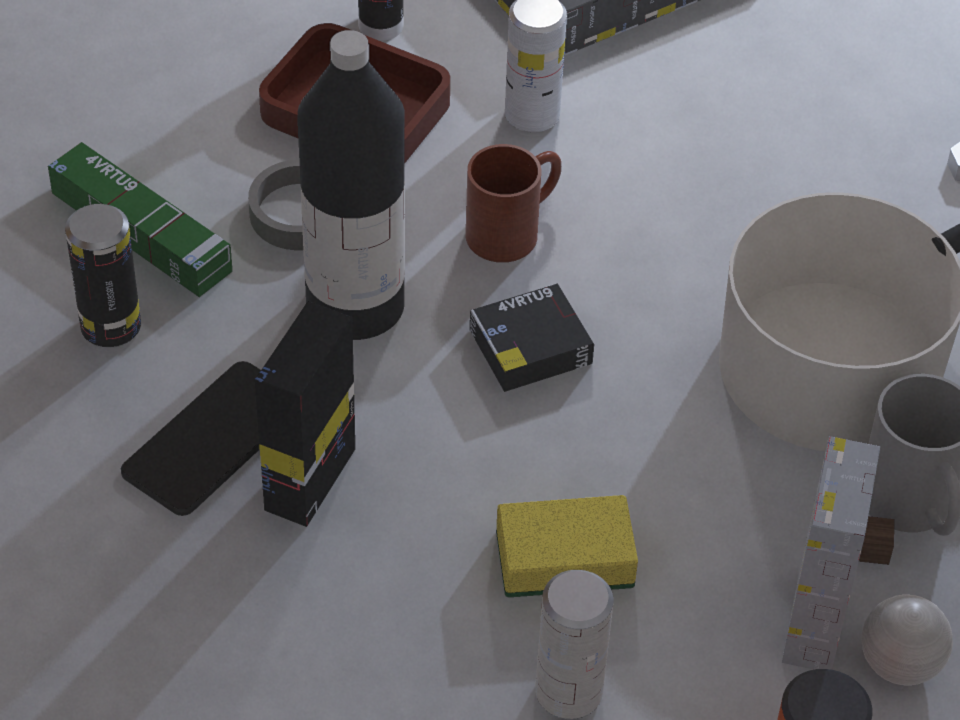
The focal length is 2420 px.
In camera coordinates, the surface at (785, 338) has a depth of 2.14 meters.
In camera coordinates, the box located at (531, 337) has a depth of 2.10 meters.
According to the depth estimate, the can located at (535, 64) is 2.23 meters from the camera.
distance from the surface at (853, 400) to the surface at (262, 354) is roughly 0.51 meters
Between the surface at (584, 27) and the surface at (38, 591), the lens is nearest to the surface at (38, 591).
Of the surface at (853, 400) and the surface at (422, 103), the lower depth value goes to the surface at (853, 400).
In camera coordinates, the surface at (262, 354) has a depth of 2.12 meters.
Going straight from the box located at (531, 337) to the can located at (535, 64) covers 0.29 meters.
